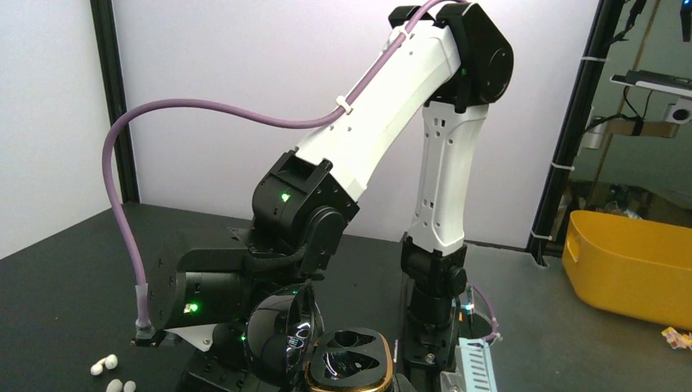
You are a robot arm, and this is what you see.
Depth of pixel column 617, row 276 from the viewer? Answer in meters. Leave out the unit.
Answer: 0.58
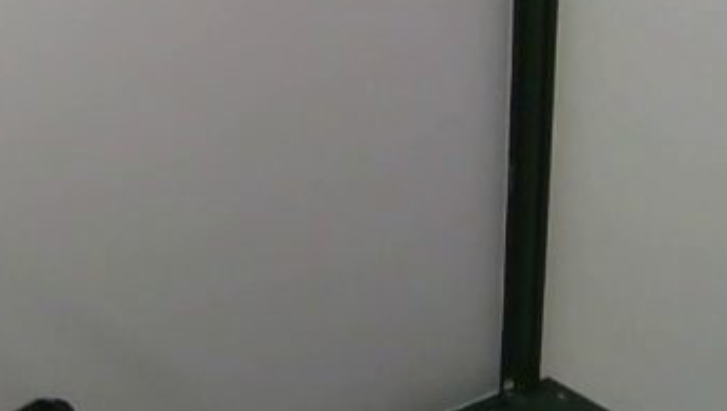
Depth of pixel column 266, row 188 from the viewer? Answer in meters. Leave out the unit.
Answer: 0.81
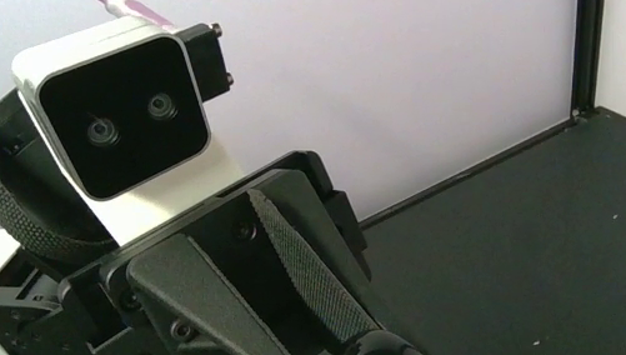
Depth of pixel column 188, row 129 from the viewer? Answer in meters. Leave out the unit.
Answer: 0.17
